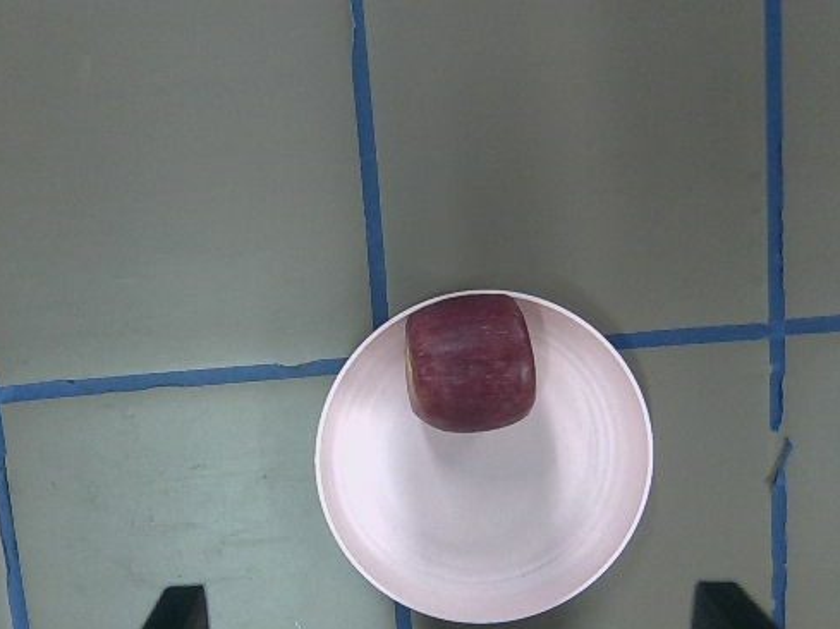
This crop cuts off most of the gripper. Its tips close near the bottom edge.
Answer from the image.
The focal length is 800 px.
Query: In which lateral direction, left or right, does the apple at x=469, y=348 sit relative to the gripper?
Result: Looks like right.
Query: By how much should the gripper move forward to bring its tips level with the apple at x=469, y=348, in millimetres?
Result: 259 mm ahead.
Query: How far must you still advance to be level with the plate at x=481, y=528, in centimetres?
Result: 32.7 cm forward.
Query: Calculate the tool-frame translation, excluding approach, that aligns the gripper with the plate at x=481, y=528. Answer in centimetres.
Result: Shift 3.8 cm to the right and 10.4 cm down.
